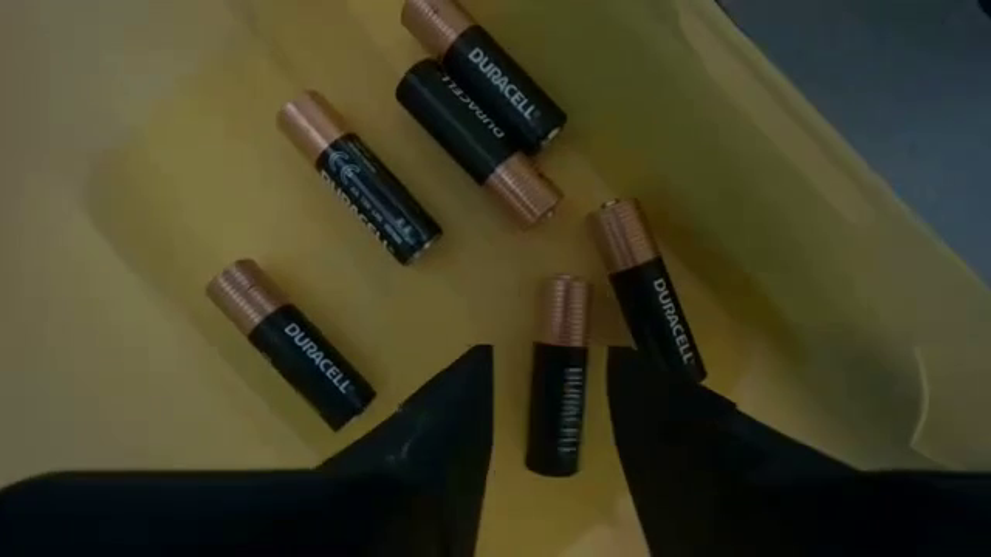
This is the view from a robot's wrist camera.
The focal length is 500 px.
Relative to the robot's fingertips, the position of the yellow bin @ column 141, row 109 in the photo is higher.
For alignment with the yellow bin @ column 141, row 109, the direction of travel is left.
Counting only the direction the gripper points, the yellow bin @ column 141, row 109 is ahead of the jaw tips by 4.5 centimeters.
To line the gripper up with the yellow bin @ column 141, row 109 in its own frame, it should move 10.7 centimeters to the left and 5.2 centimeters up.
